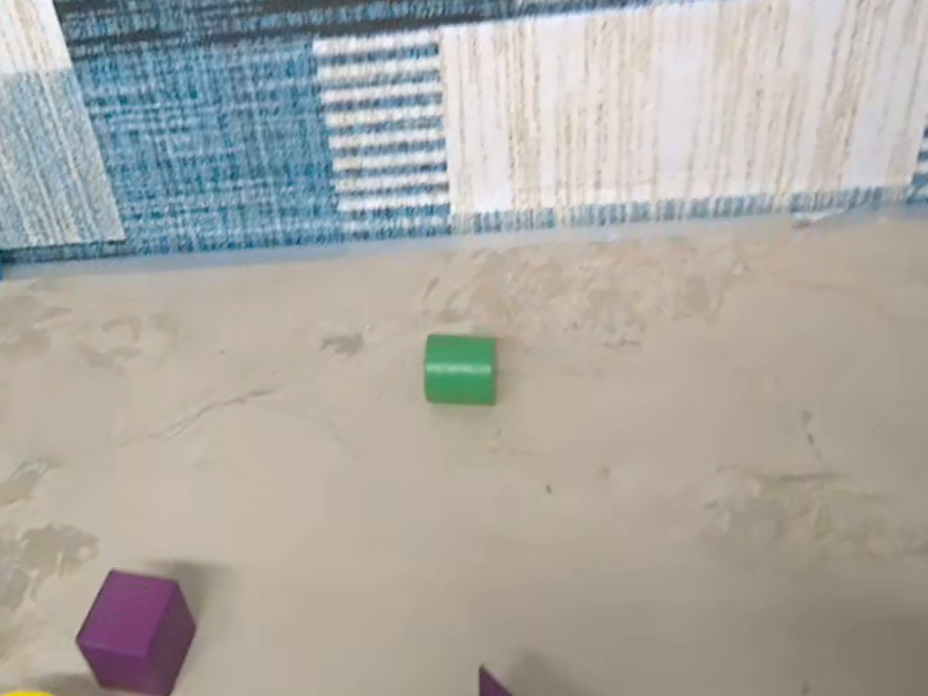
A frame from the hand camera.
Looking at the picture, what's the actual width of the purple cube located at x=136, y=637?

1.5 in

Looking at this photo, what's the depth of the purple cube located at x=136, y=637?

12.4 in

